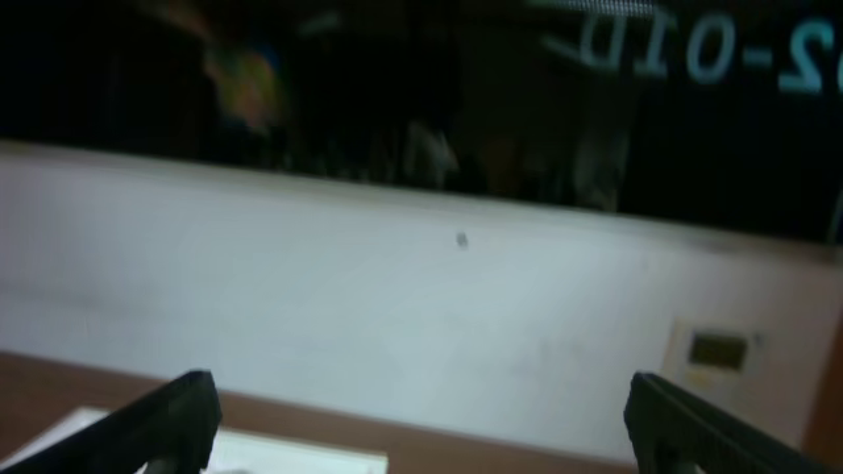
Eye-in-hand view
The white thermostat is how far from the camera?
65.5 cm.
